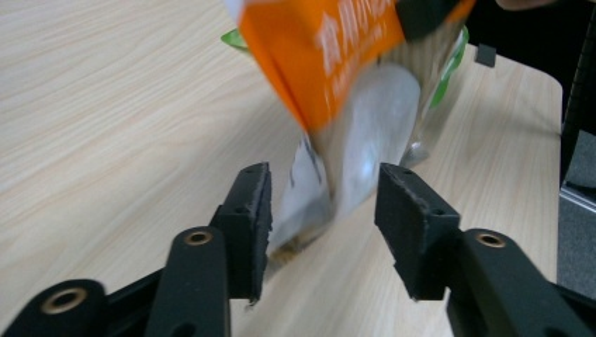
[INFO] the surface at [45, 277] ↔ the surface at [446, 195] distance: 235mm.
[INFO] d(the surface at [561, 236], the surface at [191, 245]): 1316mm.
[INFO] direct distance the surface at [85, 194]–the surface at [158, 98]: 91mm.
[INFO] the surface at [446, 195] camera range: 209mm.
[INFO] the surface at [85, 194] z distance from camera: 176mm.
